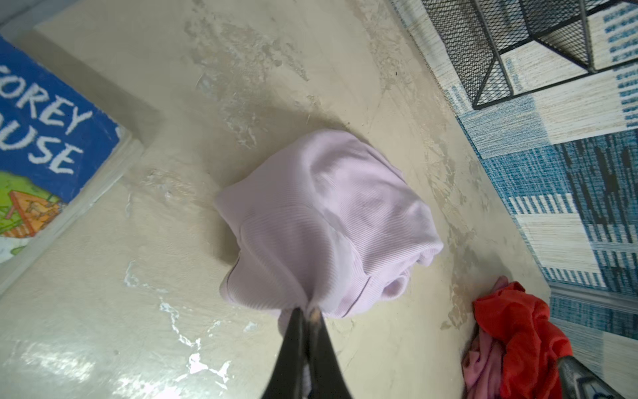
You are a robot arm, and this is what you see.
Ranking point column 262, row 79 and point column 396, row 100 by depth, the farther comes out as point column 396, row 100.
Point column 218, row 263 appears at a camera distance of 7.9 in.
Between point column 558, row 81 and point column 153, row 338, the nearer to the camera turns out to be point column 153, row 338.
